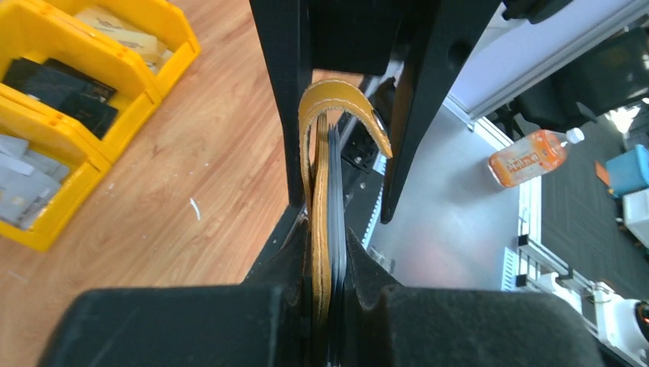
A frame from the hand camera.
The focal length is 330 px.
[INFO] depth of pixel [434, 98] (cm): 12.6
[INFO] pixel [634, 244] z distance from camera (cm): 303.3
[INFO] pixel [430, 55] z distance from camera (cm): 11.6
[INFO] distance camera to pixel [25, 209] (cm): 35.2
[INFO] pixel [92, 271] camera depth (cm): 38.0
